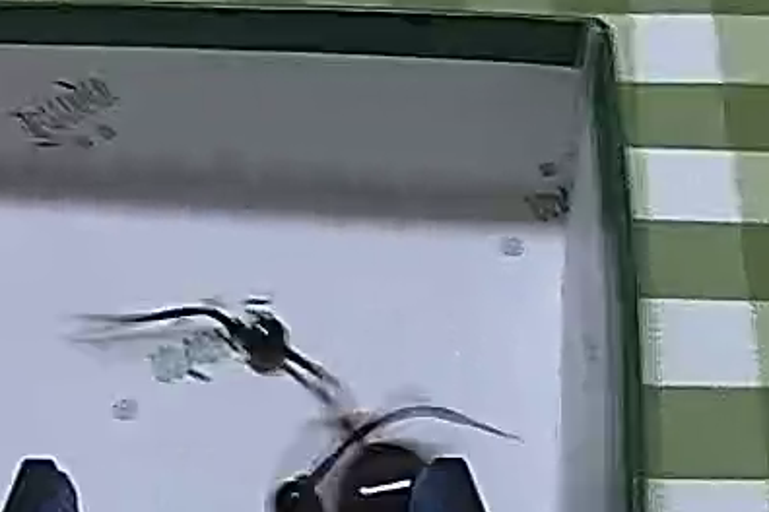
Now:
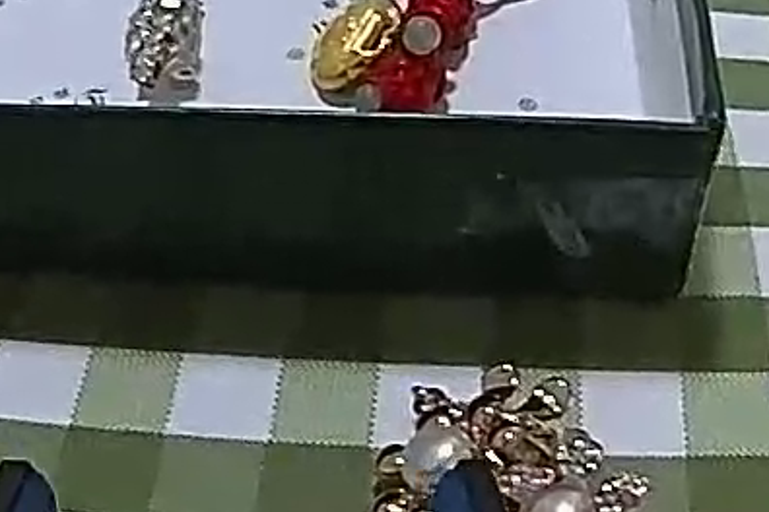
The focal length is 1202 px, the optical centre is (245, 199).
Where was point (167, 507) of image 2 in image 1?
out of view
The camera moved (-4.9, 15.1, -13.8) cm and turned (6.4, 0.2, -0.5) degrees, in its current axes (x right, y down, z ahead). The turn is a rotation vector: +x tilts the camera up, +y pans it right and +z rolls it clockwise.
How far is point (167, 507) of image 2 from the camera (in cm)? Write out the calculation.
In image 1: out of view, so can't triangulate
Estimated depth ~ 15.8 cm
